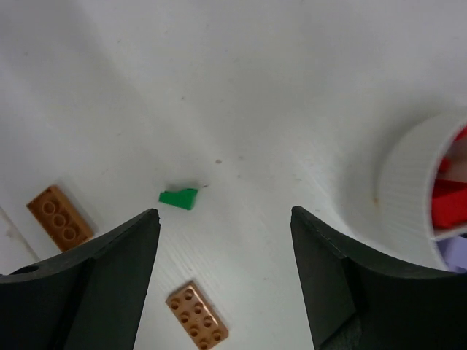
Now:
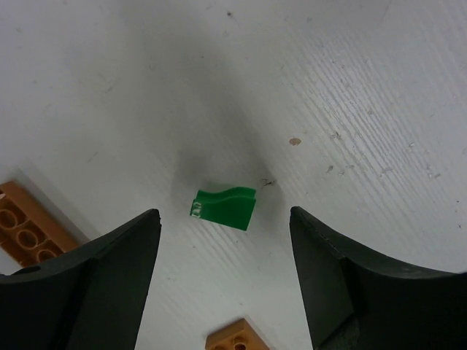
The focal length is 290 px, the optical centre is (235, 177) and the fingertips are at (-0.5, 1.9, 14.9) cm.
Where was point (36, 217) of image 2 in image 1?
[67, 206]
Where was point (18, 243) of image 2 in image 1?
[53, 223]
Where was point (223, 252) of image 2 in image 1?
[178, 230]
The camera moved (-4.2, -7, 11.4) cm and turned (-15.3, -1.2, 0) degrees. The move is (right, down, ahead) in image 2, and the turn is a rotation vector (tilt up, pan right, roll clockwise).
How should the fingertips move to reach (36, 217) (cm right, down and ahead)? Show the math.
Same point in image 1: (67, 206)
Lens distortion: small
With the camera's turn undone = (67, 206) rotated by (15.3, 1.2, 0) degrees = (74, 128)
Shift in y = 128 - 217 = -89 px
Pixels from centre = 128 - 177 = -49 px
Depth = (focal length * move down - pixels from centre * move ahead) / shift = (290 * (-7) - (-49) * 11.4) / (-89) = (-2030 - (-558.6)) / (-89) = -1471.4 / (-89) = 16.5 cm
Right of the camera ≈ -11.5 cm
Down from the camera ≈ 2.3 cm
Offset = (right, down, depth) - fingertips = (-11.5, 2.3, 16.5) - (-0.5, 1.9, 14.9) = (-11.0, 0.4, 1.6) cm
Would the fingertips close on that exact spot? no
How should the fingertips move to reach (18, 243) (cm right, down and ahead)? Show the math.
Same point in image 1: (53, 223)
Lens distortion: small
With the camera's turn undone = (53, 223) rotated by (15.3, 1.2, 0) degrees = (62, 145)
Shift in y = 145 - 243 = -98 px
Pixels from centre = 145 - 177 = -32 px
Depth = (focal length * move down - pixels from centre * move ahead) / shift = (290 * (-7) - (-32) * 11.4) / (-98) = (-2030 - (-364.8)) / (-98) = -1665.2 / (-98) = 17.0 cm
Right of the camera ≈ -12.9 cm
Down from the camera ≈ 3.9 cm
Offset = (right, down, depth) - fingertips = (-12.9, 3.9, 17.0) - (-0.5, 1.9, 14.9) = (-12.4, 2.0, 2.1) cm
Would the fingertips close on that exact spot? no
